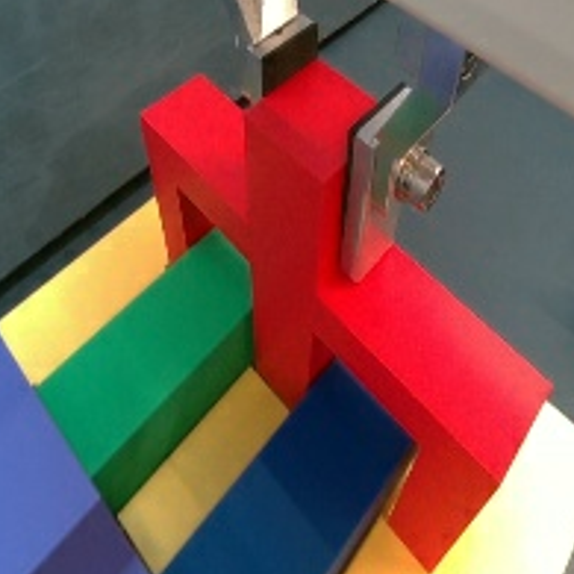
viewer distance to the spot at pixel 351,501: 149 millimeters
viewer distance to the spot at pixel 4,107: 290 millimeters
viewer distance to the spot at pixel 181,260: 198 millimeters
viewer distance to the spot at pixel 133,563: 127 millimeters
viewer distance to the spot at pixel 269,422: 193 millimeters
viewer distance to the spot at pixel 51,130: 305 millimeters
